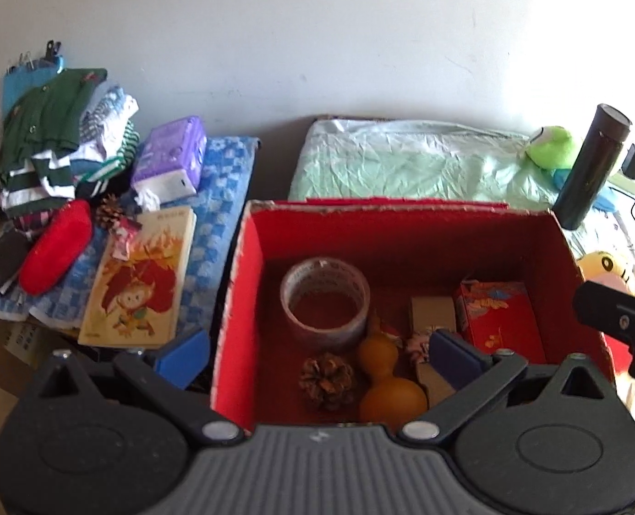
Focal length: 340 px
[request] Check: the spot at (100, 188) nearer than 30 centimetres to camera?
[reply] nope
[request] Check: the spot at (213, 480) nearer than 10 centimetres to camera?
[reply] yep
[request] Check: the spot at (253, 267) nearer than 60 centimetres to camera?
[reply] yep
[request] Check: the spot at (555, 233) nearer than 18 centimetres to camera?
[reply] nope
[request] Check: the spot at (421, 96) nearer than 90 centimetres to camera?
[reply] yep
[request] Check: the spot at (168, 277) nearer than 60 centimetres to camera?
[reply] yep
